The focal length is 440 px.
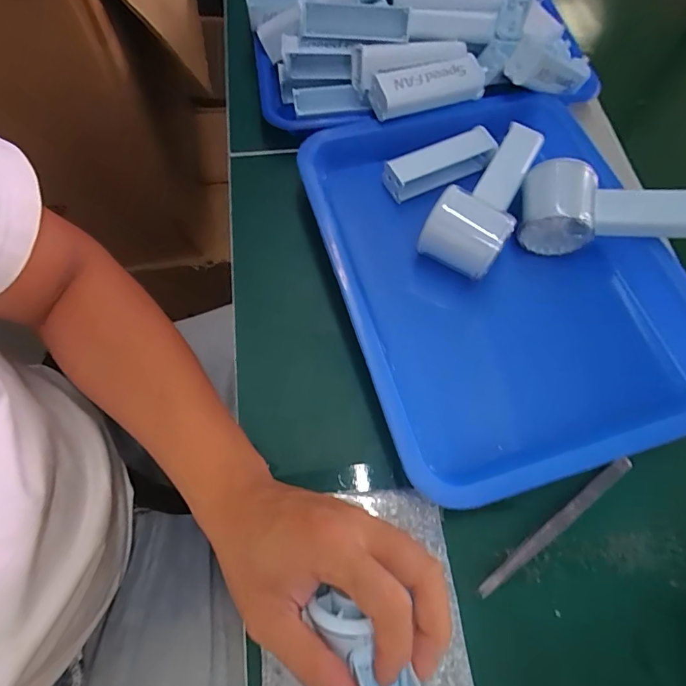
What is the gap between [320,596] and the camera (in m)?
0.232

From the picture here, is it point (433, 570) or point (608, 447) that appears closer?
point (433, 570)

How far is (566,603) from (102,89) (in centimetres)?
59.1

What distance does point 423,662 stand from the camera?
0.694 feet

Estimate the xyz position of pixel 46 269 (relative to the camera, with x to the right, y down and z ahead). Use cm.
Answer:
(-20.8, -5.1, 30.4)

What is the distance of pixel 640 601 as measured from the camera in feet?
0.939

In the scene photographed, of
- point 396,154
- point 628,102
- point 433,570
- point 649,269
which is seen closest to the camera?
point 433,570

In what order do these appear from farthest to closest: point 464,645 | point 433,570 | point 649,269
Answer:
point 649,269 > point 464,645 > point 433,570

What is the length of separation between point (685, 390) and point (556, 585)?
180 millimetres

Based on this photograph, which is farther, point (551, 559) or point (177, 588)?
point (177, 588)

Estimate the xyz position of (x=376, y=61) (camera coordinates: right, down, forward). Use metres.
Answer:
(0.028, -0.238, 0.371)

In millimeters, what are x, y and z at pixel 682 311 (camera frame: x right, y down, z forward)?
(261, -24, 340)

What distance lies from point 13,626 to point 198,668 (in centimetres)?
18.8

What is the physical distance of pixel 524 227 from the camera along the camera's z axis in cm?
35.4

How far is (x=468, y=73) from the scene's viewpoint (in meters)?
0.399

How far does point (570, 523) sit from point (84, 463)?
1.163 ft

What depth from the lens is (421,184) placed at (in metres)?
0.389

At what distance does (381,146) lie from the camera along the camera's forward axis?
0.394 metres

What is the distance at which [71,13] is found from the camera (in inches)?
14.69

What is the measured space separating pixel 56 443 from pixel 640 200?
0.477 m

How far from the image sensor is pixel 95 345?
11.66 inches

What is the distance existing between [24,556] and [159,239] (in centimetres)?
53.6
